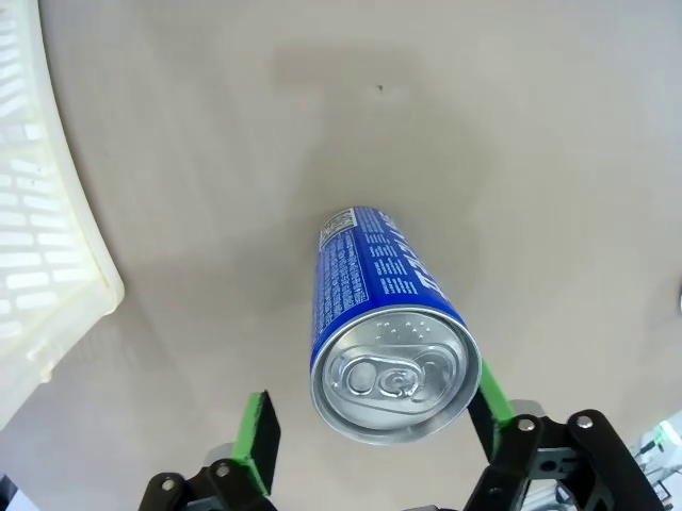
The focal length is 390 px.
The depth gap between the surface at (244, 36) and the farther surface at (62, 366) is seven centimetres.
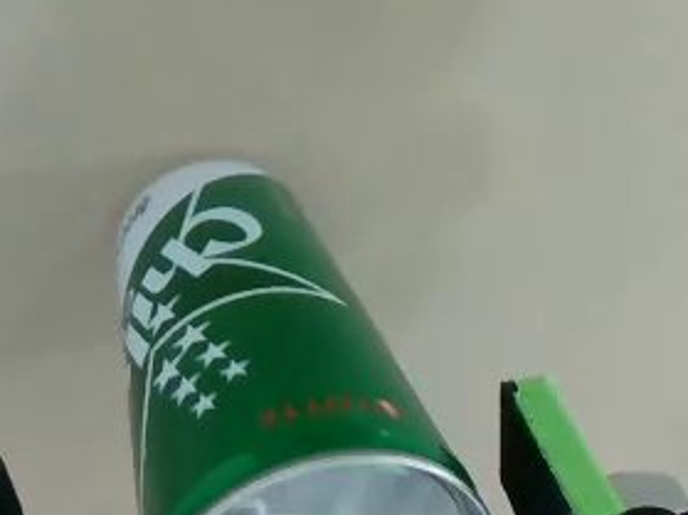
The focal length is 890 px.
The depth gap between the surface at (228, 225) and the farther surface at (467, 171) is seven centimetres.
